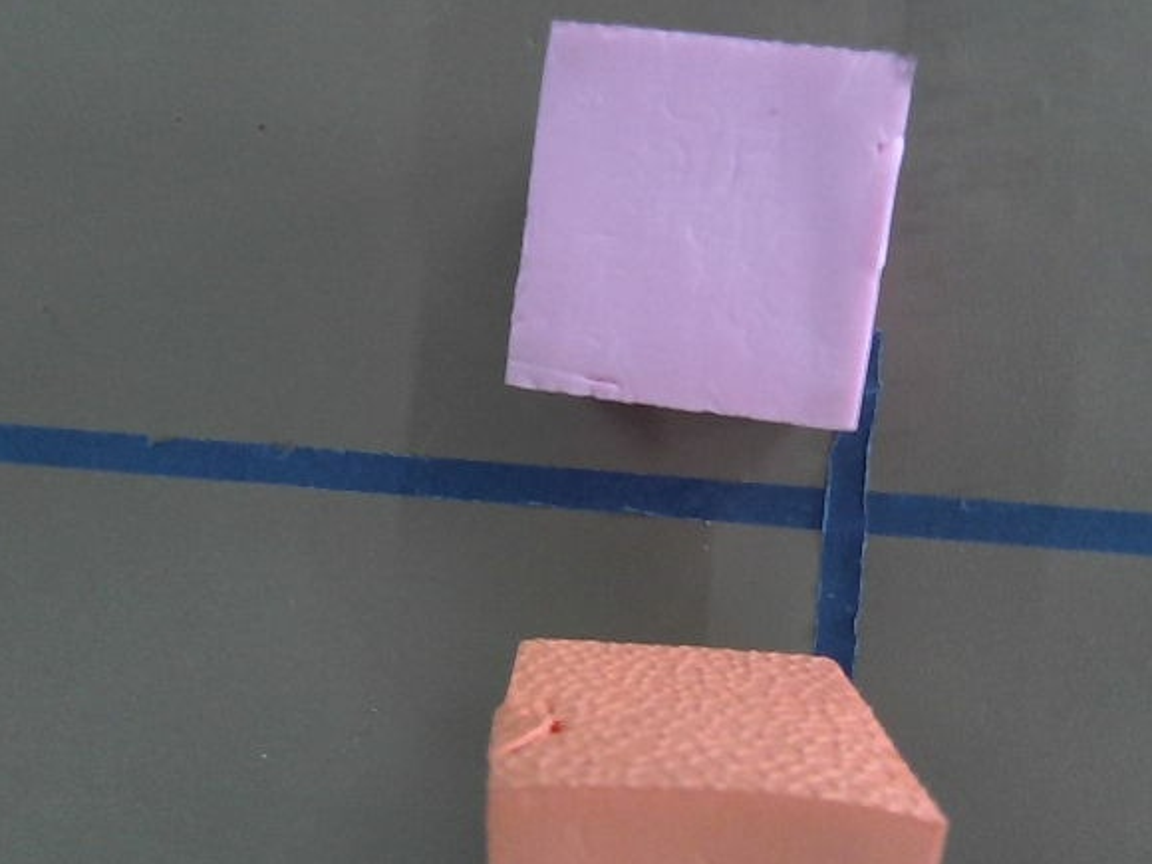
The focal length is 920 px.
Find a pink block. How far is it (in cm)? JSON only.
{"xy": [704, 223], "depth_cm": 14.2}
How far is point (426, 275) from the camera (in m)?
0.21
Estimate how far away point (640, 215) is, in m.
0.14
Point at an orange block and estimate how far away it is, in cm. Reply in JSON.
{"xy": [704, 749], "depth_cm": 11.7}
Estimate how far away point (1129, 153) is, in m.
0.19
